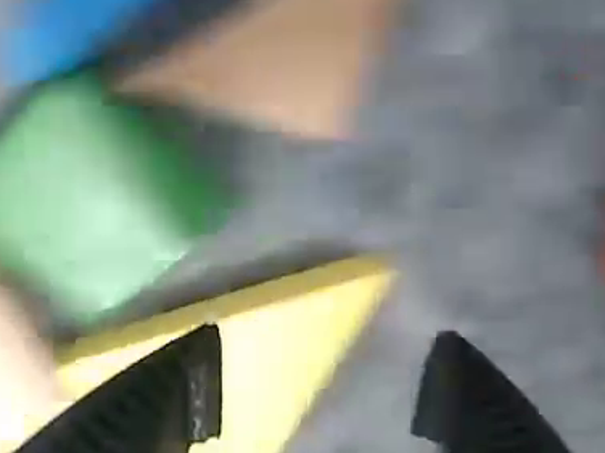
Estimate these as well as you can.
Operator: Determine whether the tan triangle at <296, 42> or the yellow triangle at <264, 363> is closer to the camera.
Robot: The tan triangle.
